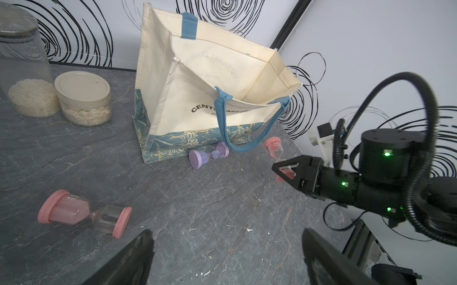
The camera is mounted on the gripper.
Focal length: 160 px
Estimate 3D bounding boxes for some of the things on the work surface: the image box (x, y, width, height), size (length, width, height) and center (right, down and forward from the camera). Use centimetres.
1. glass jar: [55, 71, 57, 55], [7.7, 7.4, 7.4], [-28.4, -7.3, 31.9] cm

